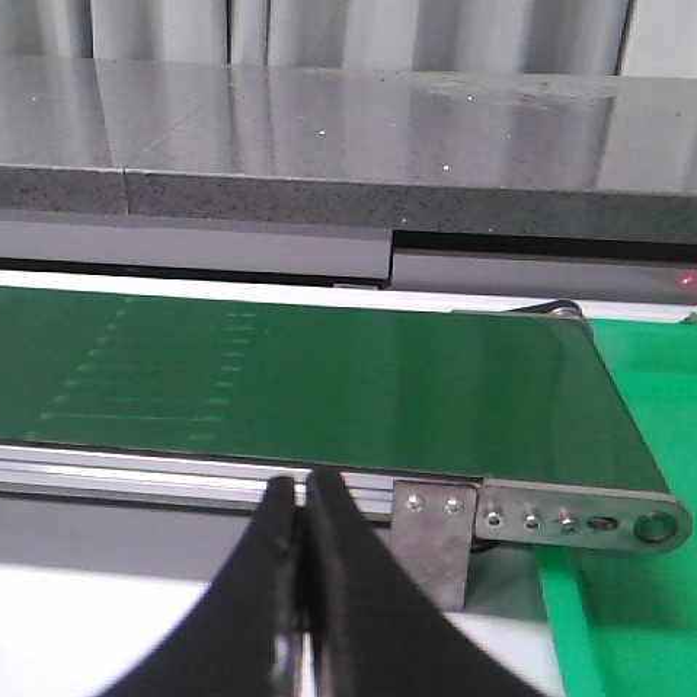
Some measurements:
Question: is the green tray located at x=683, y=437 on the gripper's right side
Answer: yes

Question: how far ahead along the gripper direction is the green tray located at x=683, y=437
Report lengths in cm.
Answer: 27.9 cm

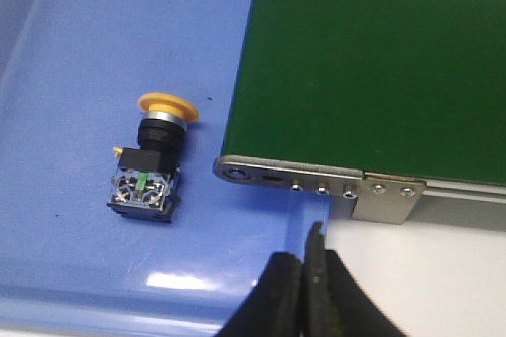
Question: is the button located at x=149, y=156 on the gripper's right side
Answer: no

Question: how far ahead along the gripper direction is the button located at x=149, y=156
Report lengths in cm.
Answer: 18.5 cm

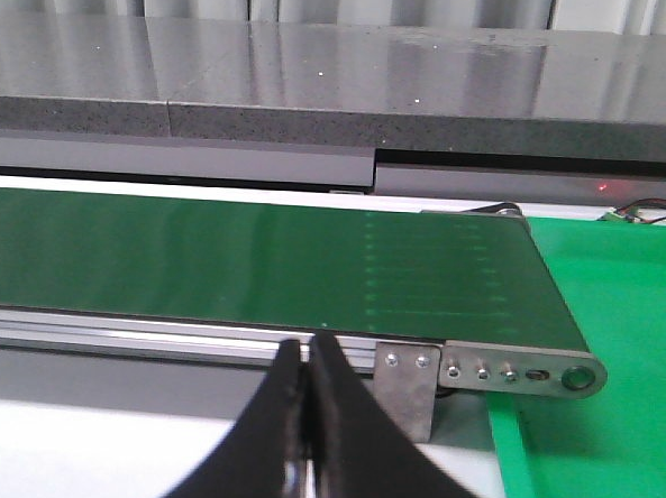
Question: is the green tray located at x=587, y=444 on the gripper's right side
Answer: yes

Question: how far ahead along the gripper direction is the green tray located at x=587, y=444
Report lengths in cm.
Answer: 14.9 cm

